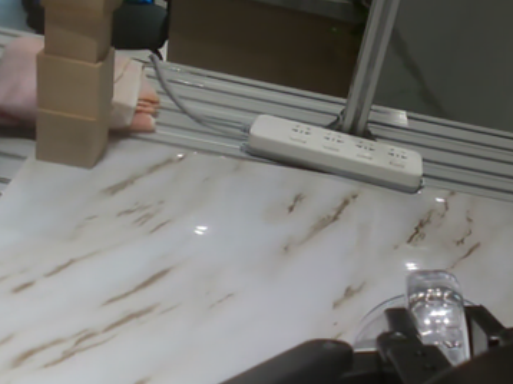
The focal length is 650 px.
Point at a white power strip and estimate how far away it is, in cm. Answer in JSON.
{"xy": [314, 148], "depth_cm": 80.1}
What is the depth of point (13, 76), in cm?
73.9
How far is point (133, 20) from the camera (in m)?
2.469
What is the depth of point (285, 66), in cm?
224.1
